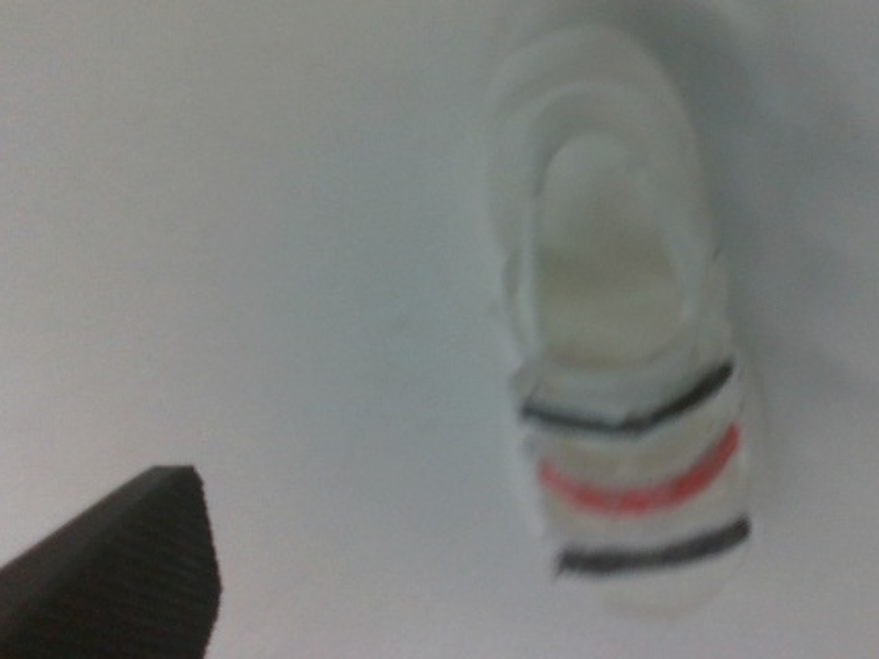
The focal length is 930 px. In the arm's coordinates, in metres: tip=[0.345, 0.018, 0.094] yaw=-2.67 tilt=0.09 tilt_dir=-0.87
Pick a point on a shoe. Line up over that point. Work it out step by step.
Shoe: at (630, 384)
Spot straight below the gripper: (569, 349)
Error right in the picture ≈ 0.011 m
Error up in the picture ≈ -0.005 m
Picture right, in the arm's axes = (cos(yaw), sin(yaw)) = (cos(-2.67), sin(-2.67)) = (-0.891, -0.454)
Picture up, in the arm's axes = (-sin(yaw), cos(yaw)) = (0.454, -0.891)
Move = error right × picture right + error up × picture up = 0.011 × (-0.891, -0.454) + (-0.005) × (0.454, -0.891) = (-0.012, -0.001) m
New position = tip + move = (0.345, 0.018) + (-0.012, -0.001) = (0.333, 0.017) m
Distance to move = √((-0.012)² + (-0.001)²) = 0.012 m
Lined up to begin with (within 0.02 m)? 0.012 < 0.02, so yes
